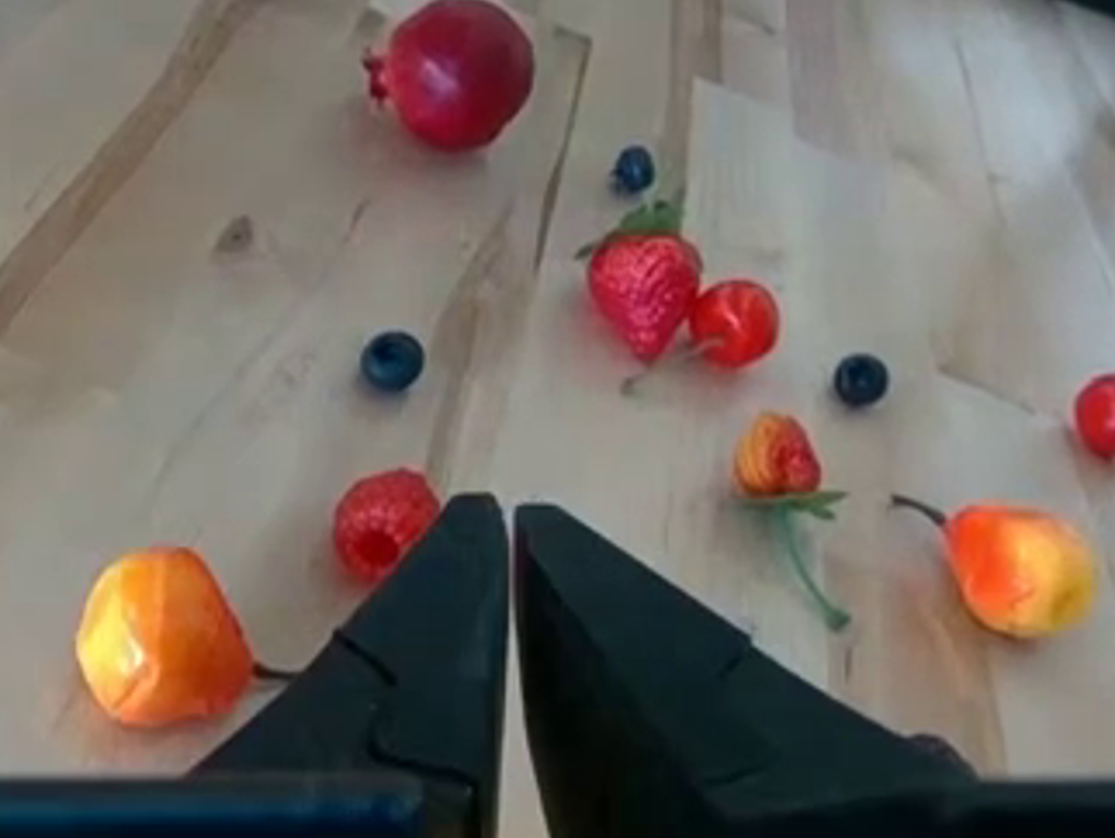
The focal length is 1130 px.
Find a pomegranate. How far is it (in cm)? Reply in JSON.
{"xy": [458, 74], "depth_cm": 35.4}
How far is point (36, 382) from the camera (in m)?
0.263
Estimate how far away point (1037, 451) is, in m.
0.347
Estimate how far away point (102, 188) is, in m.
0.318
